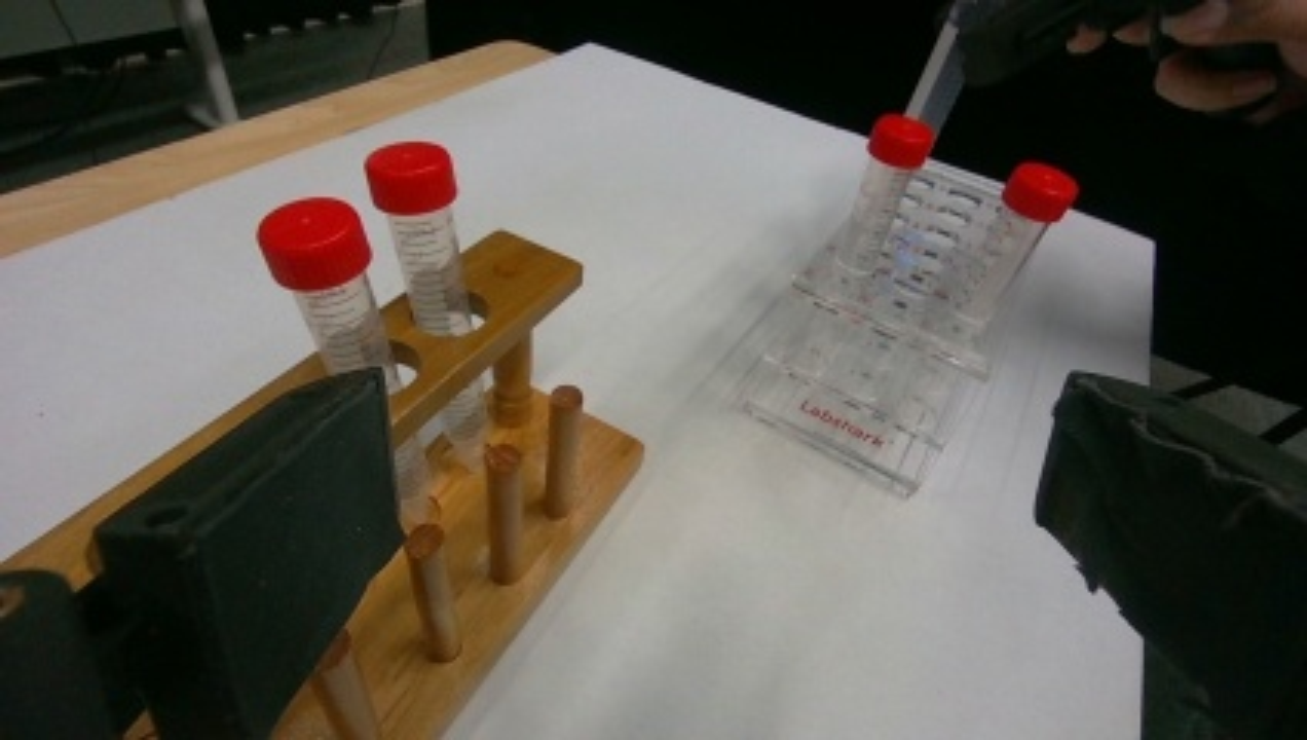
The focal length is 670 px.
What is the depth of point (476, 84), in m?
0.576
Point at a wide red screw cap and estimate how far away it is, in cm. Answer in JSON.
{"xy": [1040, 192], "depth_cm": 21.6}
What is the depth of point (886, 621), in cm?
23.5
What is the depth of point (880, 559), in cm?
25.4
